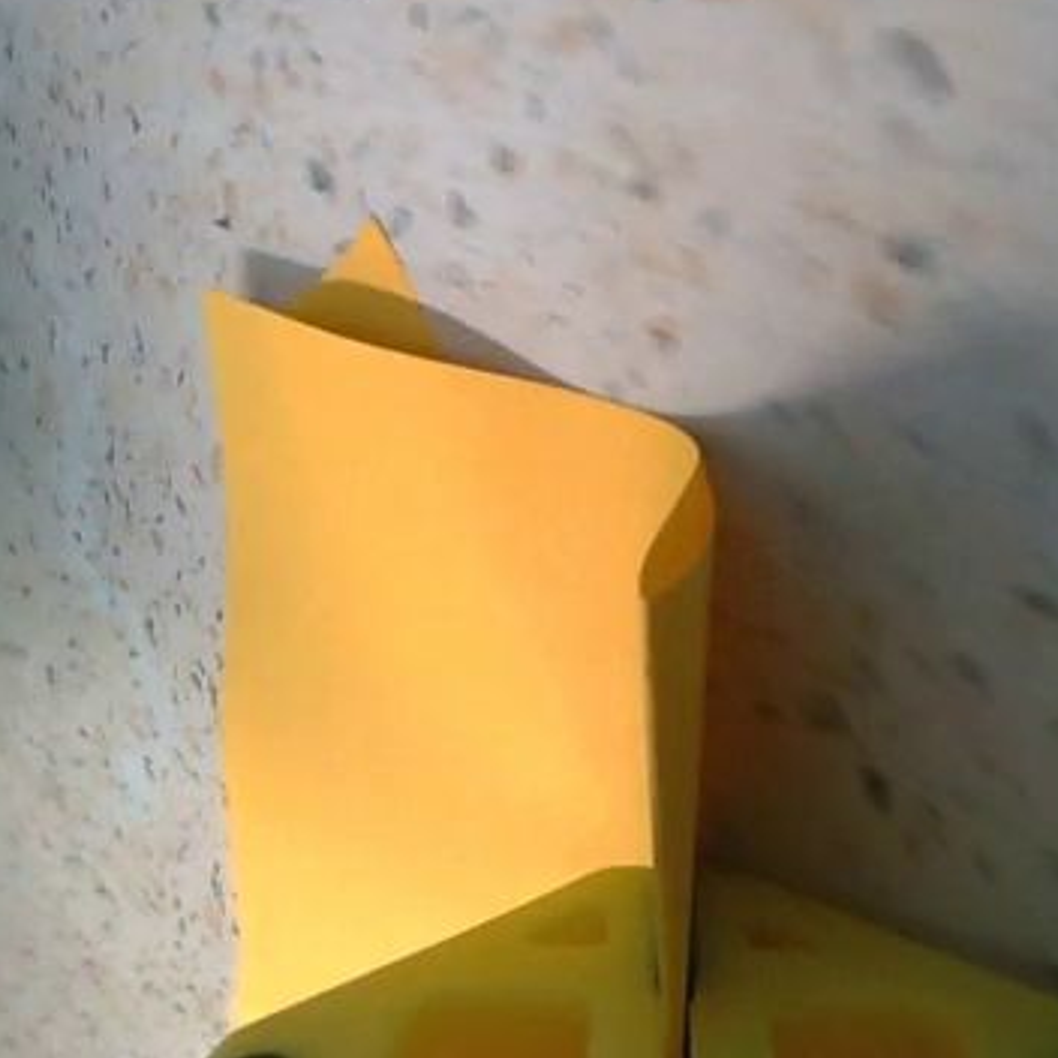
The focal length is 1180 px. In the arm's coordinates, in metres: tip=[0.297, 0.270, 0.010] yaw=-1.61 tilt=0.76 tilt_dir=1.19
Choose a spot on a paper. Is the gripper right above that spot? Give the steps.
Paper: at (467, 557)
Where the gripper would land: (700, 919)
Error right in the image ~ -0.024 m
Error up in the image ~ 0.026 m
Image right, in the arm's axes = (cos(yaw), sin(yaw)) = (cos(-1.61), sin(-1.61)) = (-0.039, -0.999)
Image up, in the arm's axes = (-sin(yaw), cos(yaw)) = (0.999, -0.039)
Move = error right * image right + error up * image up = -0.024 * (-0.039, -0.999) + 0.026 * (0.999, -0.039) = (0.027, 0.023) m
Target = tip + move = (0.297, 0.270) + (0.027, 0.023) = (0.324, 0.293) m
Distance to move = sqrt(0.027**2 + 0.023**2) = 0.035 m
Lined up (within 0.02 m)? 0.035 >= 0.02, so no
